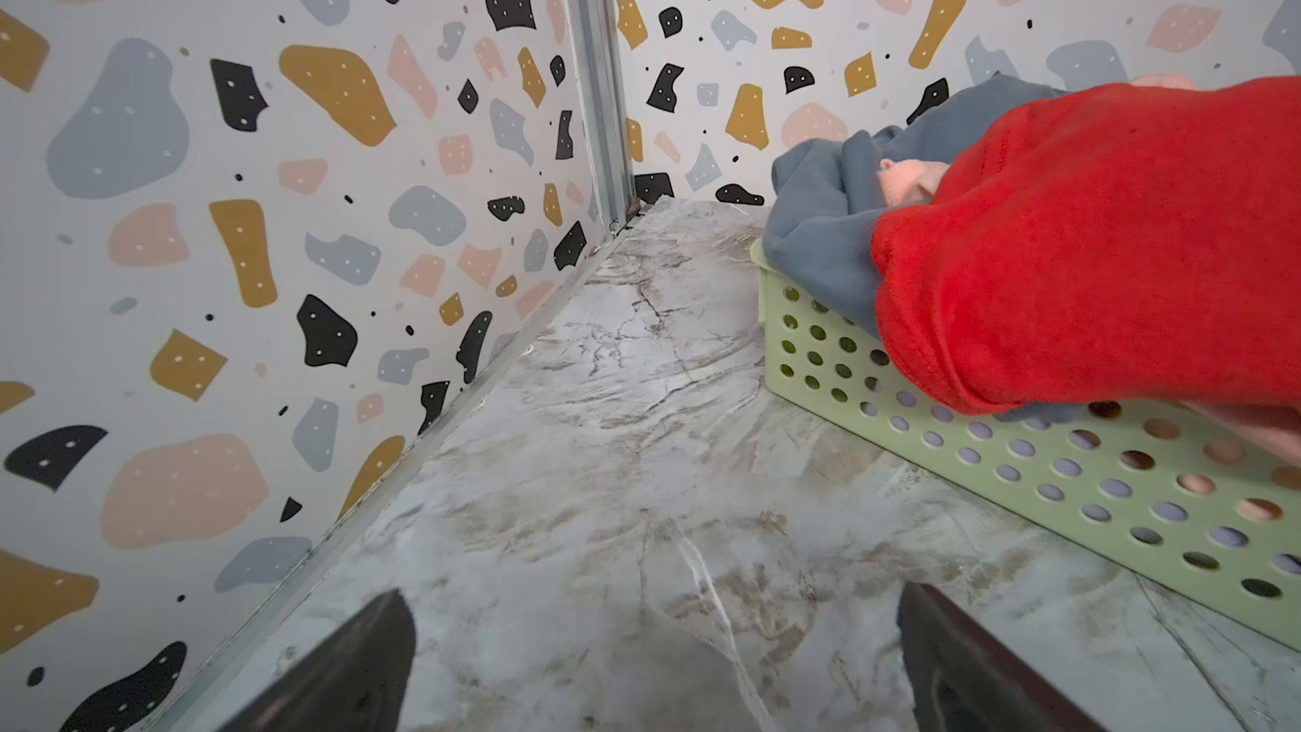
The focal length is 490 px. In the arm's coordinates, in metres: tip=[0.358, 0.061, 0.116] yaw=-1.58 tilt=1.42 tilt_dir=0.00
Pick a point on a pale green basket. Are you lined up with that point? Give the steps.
Pale green basket: at (1227, 566)
Spot straight below the gripper: below the picture
Offset right in the picture ≈ 0.192 m
Offset up in the picture ≈ 0.045 m
Picture right, in the arm's axes = (cos(yaw), sin(yaw)) = (cos(-1.58), sin(-1.58)) = (-0.009, -1.000)
Picture up, in the arm's axes = (-sin(yaw), cos(yaw)) = (1.000, -0.009)
Move = offset right × picture right + offset up × picture up = 0.192 × (-0.009, -1.000) + 0.045 × (1.000, -0.009) = (0.043, -0.192) m
Goal = tip + move = (0.358, 0.061) + (0.043, -0.192) = (0.401, -0.131) m
Length of the move = √(0.043² + (-0.192)²) = 0.197 m
Lined up (within 0.02 m)? 0.197 ≥ 0.02, so no
